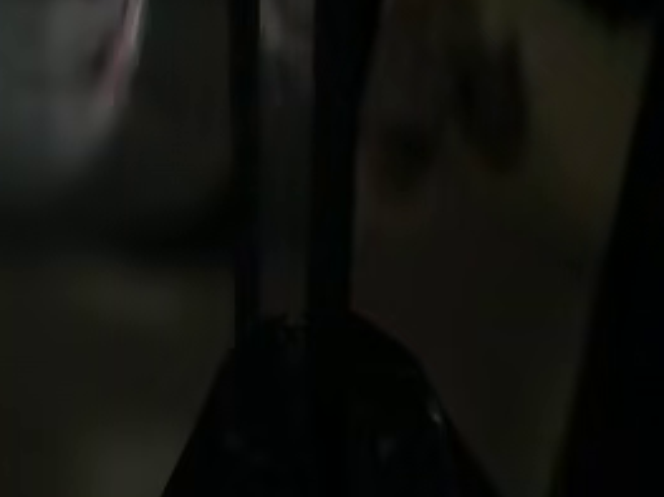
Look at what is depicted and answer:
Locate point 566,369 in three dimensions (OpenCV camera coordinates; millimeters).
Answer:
(193, 100, 872)

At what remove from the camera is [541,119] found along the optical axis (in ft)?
2.843

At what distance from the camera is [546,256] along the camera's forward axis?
87.2 cm

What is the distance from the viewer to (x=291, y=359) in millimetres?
95

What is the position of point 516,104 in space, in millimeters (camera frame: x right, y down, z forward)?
(150, -119, 858)

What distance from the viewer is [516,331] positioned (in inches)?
33.84

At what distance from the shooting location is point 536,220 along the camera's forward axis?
868 mm

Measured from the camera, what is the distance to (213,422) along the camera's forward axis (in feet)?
0.289

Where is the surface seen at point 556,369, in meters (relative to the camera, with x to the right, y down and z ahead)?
(0.184, 0.100, 0.871)

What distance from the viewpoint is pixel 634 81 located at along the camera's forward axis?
2.916ft

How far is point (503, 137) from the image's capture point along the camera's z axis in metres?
0.857

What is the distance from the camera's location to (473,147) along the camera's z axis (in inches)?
33.30
